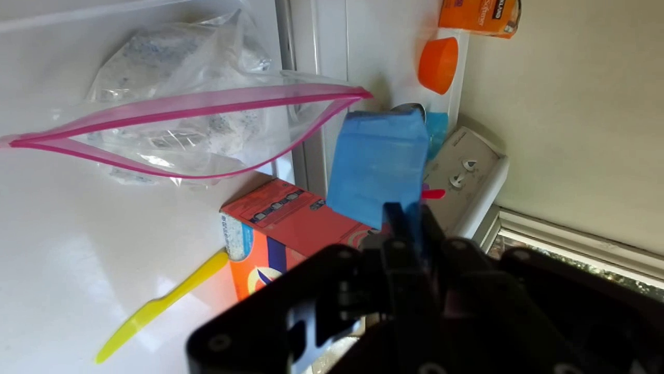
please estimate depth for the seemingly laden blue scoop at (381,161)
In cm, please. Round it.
18 centimeters

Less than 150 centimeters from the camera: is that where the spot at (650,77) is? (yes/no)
Yes

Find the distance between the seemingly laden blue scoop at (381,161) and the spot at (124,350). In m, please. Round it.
0.39 meters

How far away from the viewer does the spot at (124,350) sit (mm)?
414 millimeters

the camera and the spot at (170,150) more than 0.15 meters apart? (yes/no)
Yes

